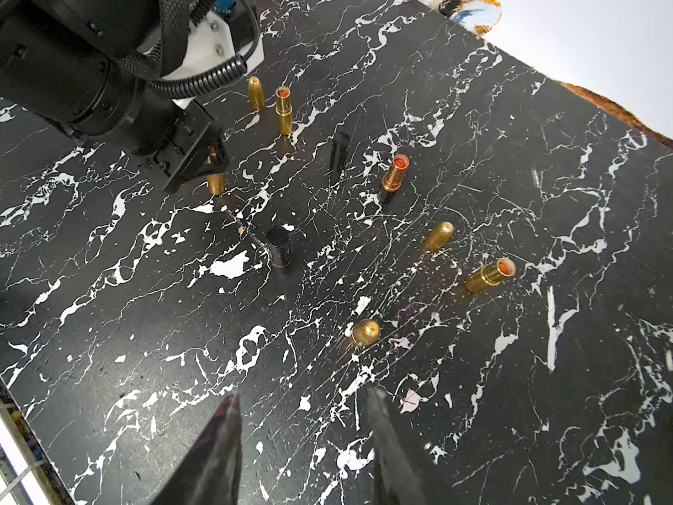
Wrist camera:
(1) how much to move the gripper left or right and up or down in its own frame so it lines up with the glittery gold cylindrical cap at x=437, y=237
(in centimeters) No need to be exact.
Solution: The alignment correction needed for the glittery gold cylindrical cap at x=437, y=237 in the gripper's frame is 13 cm to the right and 6 cm down.
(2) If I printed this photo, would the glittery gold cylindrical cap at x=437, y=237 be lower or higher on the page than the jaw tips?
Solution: In the photo, the glittery gold cylindrical cap at x=437, y=237 appears higher than the jaw tips.
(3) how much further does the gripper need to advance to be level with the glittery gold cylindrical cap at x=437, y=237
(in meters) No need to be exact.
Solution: The glittery gold cylindrical cap at x=437, y=237 is 0.22 m ahead.
